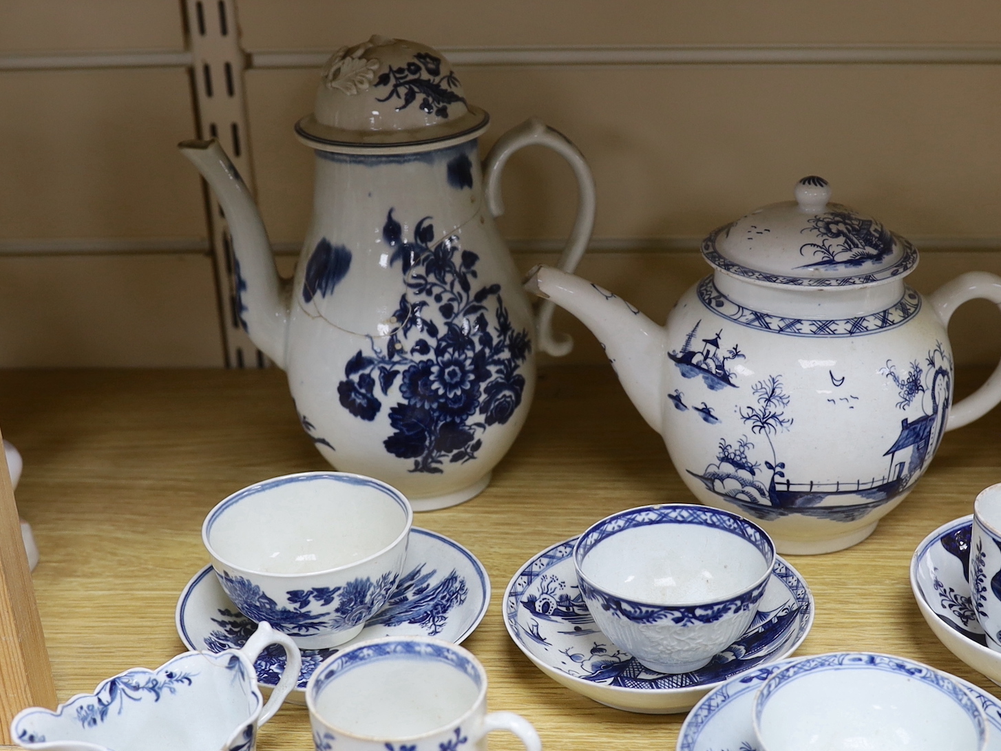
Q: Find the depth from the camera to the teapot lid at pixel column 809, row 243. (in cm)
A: 72.1 cm
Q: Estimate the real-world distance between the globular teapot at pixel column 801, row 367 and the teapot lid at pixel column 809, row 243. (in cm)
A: 4.9 cm
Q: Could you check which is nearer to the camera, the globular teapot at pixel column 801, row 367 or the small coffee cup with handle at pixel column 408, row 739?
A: The small coffee cup with handle
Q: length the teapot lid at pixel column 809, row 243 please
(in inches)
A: 3.3 in
